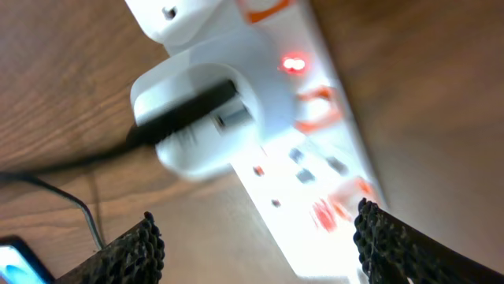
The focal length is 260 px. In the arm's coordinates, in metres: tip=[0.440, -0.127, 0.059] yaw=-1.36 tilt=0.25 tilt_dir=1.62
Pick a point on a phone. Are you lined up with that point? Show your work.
Phone: pixel (24, 270)
Spot straight below the gripper: (272, 173)
Offset right in the image ≈ -0.284 m
Offset up in the image ≈ -0.183 m
Image right, in the arm's axes = (cos(yaw), sin(yaw)) = (cos(-1.36), sin(-1.36)) = (0.209, -0.978)
Image up, in the arm's axes = (-sin(yaw), cos(yaw)) = (0.978, 0.209)
Move = offset right × image right + offset up × image up = -0.284 × (0.209, -0.978) + (-0.183) × (0.978, 0.209) = (-0.238, 0.240) m
New position = tip + move = (0.440, -0.127) + (-0.238, 0.240) = (0.202, 0.113) m
Distance to move = √((-0.238)² + 0.240²) = 0.338 m
Lined up (within 0.02 m)? 0.338 ≥ 0.02, so no
